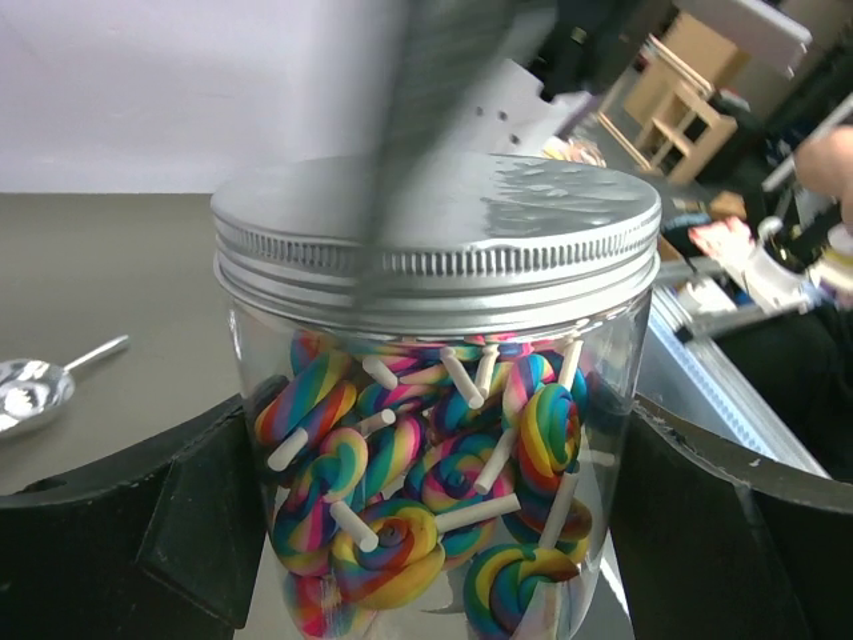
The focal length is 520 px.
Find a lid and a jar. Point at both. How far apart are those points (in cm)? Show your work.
Lid: pixel (525, 243), depth ~ 6.6 cm
Jar: pixel (436, 427), depth ~ 8.2 cm
Difference across the image ~ 2.9 cm
Depth difference = 8.2 - 6.6 = 1.6 cm
Distance = sqrt(difference across the image**2 + depth difference**2) = sqrt(2.9**2 + 1.6**2) = 3.3 cm
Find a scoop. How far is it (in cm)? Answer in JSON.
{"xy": [36, 387], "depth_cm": 40.7}
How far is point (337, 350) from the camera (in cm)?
7.7
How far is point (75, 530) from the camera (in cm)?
6.1
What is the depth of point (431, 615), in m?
0.095
